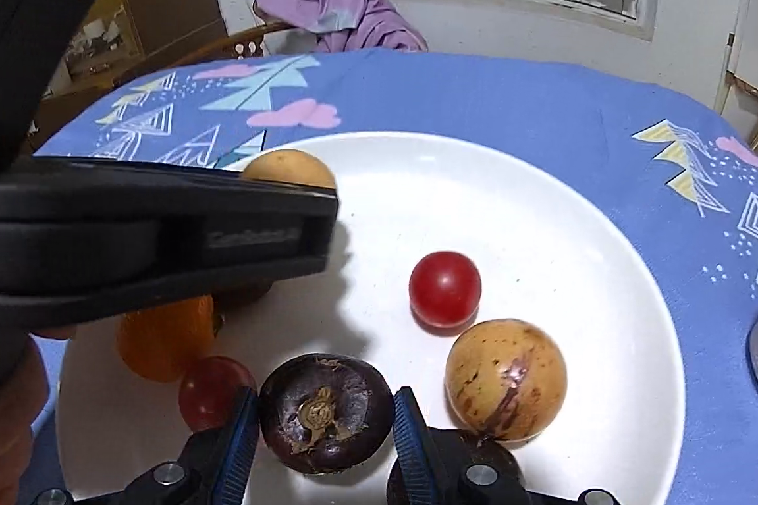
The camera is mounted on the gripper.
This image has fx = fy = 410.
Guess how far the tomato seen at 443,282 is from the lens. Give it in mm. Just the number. 155
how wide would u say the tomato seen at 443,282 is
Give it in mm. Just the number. 29
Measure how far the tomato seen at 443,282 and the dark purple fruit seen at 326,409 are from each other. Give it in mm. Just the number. 70
